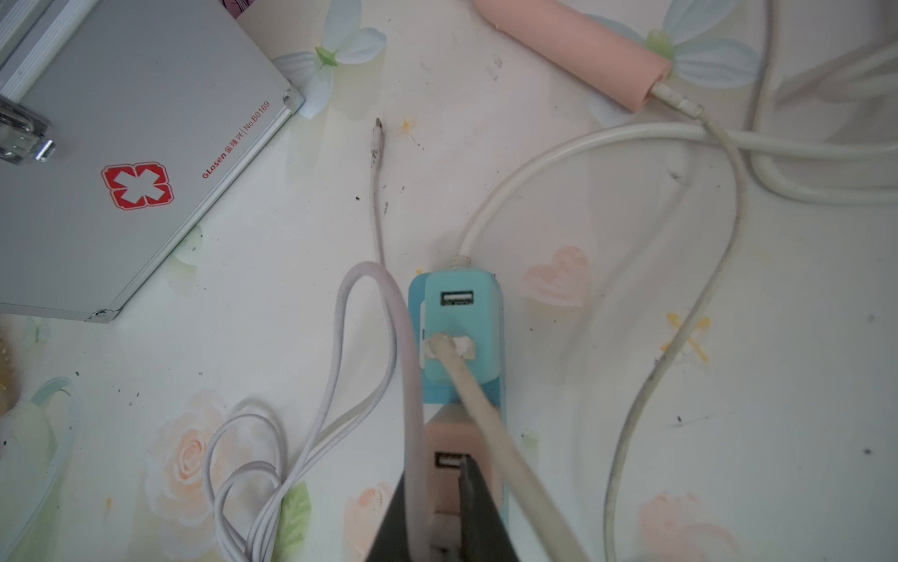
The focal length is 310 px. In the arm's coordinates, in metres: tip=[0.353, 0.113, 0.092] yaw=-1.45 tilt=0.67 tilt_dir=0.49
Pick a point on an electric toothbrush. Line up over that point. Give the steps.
Electric toothbrush: at (573, 44)
Where the gripper would land: (448, 465)
Offset right in the picture: about 0.056 m
Offset up in the picture: about 0.202 m
Picture right, in the arm's axes = (cos(yaw), sin(yaw)) = (cos(-1.45), sin(-1.45)) = (0.121, -0.993)
Picture up, in the arm's axes = (-sin(yaw), cos(yaw)) = (0.993, 0.121)
Move = offset right * picture right + offset up * picture up = 0.056 * (0.121, -0.993) + 0.202 * (0.993, 0.121) = (0.207, -0.031) m
Goal = tip + move = (0.353, 0.113) + (0.207, -0.031) = (0.560, 0.082) m
Length of the move = sqrt(0.207^2 + (-0.031)^2) = 0.209 m
Lined up to begin with (within 0.02 m)? 0.209 >= 0.02, so no
